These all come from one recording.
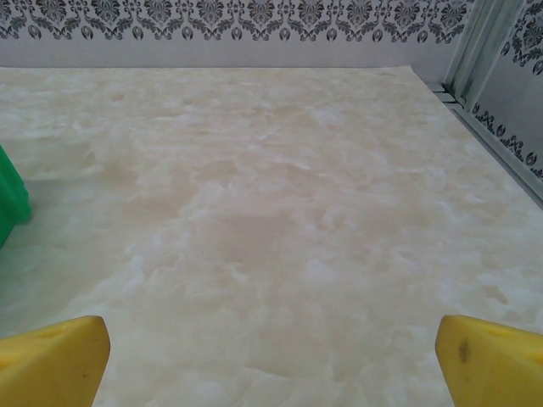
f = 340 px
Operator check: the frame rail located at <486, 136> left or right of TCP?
right

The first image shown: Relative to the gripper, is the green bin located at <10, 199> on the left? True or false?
true

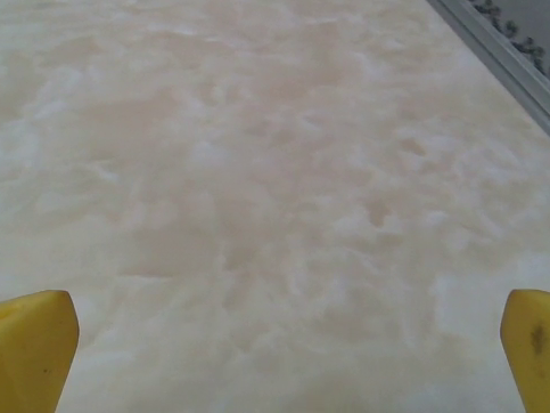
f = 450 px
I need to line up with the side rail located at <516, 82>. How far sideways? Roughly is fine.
right by 6 inches

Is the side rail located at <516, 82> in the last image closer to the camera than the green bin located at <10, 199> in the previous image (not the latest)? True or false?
false

